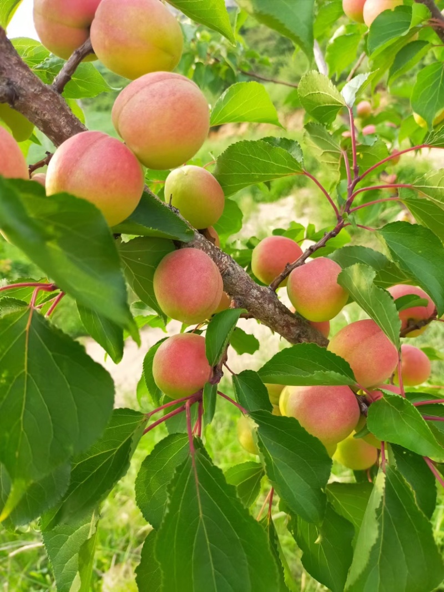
nearer of the surface at <5, 427> and the ripe apricot at pixel <181, 365>: The surface at <5, 427>.
the surface at <307, 468> distance from lens: 37.7 cm.
camera-nearest of the broad green leaf at pixel <99, 467> and the red blushed apricot at pixel <97, 174>: The red blushed apricot.
Euclidean distance the apricot at pixel <161, 118> to the smaller twig at pixel <71, 66>: 6.2 cm.
depth of the smaller twig at pixel <71, 66>: 37.1 cm.
depth of the apricot at pixel <161, 118>: 34.7 cm.
the surface at <184, 116> distance from viewpoint: 35.3 cm.
camera-to-surface at <186, 276> distance: 38.1 cm.
